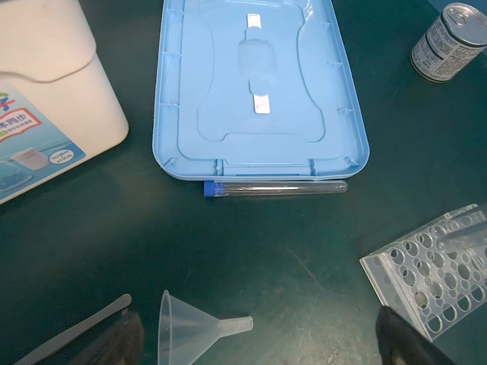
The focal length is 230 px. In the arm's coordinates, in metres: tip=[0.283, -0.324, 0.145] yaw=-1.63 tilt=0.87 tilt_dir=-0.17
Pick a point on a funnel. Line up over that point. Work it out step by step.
Funnel: pixel (190, 327)
Spot straight below the gripper: (233, 306)
Error right in the image ≈ -0.037 m
Error up in the image ≈ -0.015 m
Image right, in the arm's axes = (cos(yaw), sin(yaw)) = (cos(-1.63), sin(-1.63)) = (-0.059, -0.998)
Image up, in the arm's axes = (-sin(yaw), cos(yaw)) = (0.998, -0.059)
Move = error right × image right + error up × image up = -0.037 × (-0.059, -0.998) + (-0.015) × (0.998, -0.059) = (-0.013, 0.038) m
New position = tip + move = (0.283, -0.324) + (-0.013, 0.038) = (0.270, -0.286) m
Length of the move = √((-0.013)² + 0.038²) = 0.040 m
Lined up already (within 0.02 m)? 0.040 ≥ 0.02, so no
